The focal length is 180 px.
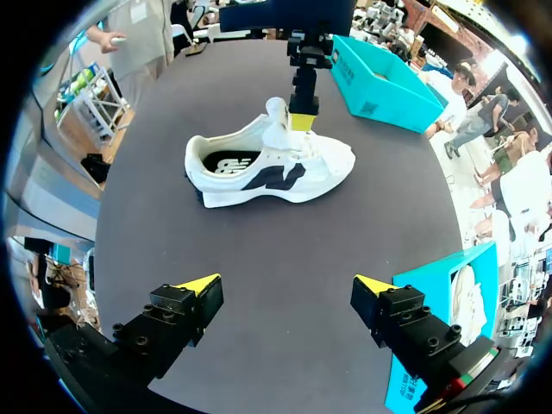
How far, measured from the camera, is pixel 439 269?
0.310 meters

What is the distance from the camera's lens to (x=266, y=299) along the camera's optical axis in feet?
0.861

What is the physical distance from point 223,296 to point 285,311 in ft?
0.336

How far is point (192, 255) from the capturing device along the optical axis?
26.7 centimetres

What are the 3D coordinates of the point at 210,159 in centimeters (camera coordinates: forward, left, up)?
(26.2, 12.2, 8.3)

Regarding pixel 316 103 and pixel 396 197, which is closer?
pixel 316 103

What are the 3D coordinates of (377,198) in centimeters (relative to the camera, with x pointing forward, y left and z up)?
(34.7, -18.7, 2.8)

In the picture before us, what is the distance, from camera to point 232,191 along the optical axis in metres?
0.252

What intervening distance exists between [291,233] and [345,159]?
0.158 m

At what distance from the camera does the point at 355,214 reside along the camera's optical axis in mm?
329

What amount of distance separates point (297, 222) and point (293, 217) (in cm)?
1.0

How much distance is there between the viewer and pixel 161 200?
286 mm

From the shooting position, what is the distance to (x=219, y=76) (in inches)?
16.53

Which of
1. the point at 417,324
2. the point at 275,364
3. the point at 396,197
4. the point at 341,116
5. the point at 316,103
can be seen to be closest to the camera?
the point at 417,324

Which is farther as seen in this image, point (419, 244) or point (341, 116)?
point (341, 116)

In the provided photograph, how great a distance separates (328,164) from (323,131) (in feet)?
0.513

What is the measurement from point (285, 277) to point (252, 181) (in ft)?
0.515

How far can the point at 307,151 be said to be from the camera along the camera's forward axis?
25.1 centimetres

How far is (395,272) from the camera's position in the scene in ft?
0.996

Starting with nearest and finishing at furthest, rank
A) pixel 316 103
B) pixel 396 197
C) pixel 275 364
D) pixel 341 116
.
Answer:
pixel 316 103, pixel 275 364, pixel 396 197, pixel 341 116

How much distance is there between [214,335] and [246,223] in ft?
0.659

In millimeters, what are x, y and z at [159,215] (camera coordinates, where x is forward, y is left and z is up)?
(277, 240, -6)

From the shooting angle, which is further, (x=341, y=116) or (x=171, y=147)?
(x=341, y=116)
